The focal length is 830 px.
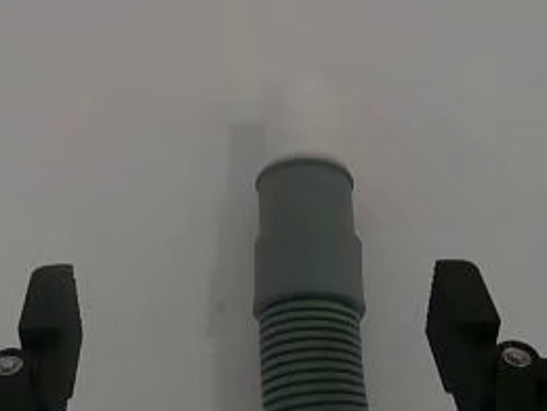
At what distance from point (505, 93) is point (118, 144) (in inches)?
4.60

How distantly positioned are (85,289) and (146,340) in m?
0.02

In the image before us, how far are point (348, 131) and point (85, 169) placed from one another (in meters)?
0.08

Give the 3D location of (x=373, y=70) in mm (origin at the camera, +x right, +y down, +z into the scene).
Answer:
(30, -41, 256)

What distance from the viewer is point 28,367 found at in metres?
0.14

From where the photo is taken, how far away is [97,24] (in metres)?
0.28

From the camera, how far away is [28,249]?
237 millimetres

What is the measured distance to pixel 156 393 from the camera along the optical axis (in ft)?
0.70

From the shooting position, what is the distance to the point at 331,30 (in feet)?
0.87

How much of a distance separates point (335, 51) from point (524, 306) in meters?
0.10

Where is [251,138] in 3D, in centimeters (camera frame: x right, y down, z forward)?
(-0.7, -2.0, 24.9)

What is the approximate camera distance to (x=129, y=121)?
0.842ft

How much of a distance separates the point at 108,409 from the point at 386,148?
0.11 meters

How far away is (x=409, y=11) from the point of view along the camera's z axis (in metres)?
0.27

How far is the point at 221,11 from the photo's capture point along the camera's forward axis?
27.4 centimetres

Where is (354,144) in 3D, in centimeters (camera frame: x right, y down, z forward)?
(2.3, -1.8, 24.2)

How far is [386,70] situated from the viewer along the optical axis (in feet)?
0.84

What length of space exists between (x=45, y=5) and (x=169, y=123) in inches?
2.79
